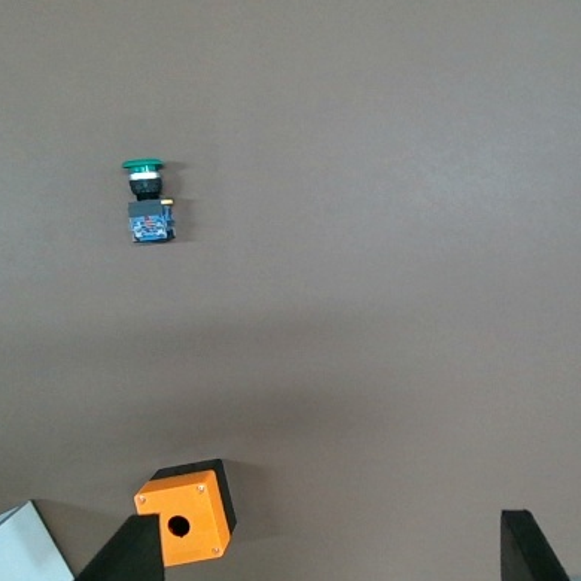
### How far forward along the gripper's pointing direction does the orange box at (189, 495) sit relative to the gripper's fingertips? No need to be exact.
about 38 cm

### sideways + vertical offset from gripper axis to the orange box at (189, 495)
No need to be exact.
left 16 cm and down 16 cm

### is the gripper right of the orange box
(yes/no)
yes

